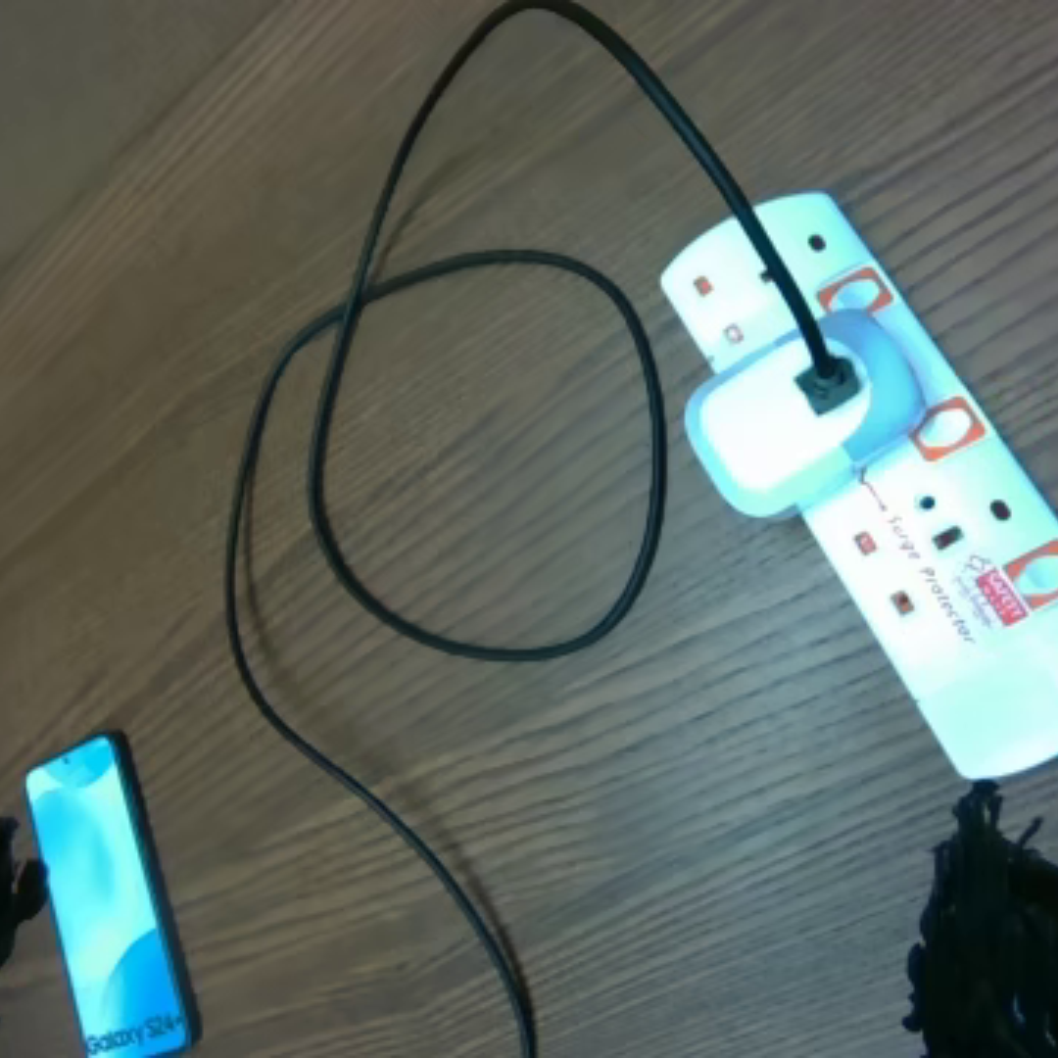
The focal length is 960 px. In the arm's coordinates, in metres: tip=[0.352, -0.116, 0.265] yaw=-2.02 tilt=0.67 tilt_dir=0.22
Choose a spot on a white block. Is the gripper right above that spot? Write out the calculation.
White block: at (765, 442)
Spot straight below the gripper: (820, 684)
Offset right in the picture ≈ -0.008 m
Offset up in the picture ≈ 0.078 m
Picture right, in the arm's axes = (cos(yaw), sin(yaw)) = (cos(-2.02), sin(-2.02)) = (-0.434, -0.901)
Picture up, in the arm's axes = (-sin(yaw), cos(yaw)) = (0.901, -0.434)
Move = offset right × picture right + offset up × picture up = -0.008 × (-0.434, -0.901) + 0.078 × (0.901, -0.434) = (0.074, -0.027) m
New position = tip + move = (0.352, -0.116) + (0.074, -0.027) = (0.426, -0.143) m
Length of the move = √(0.074² + (-0.027)²) = 0.079 m
Lined up (within 0.02 m)? 0.079 ≥ 0.02, so no
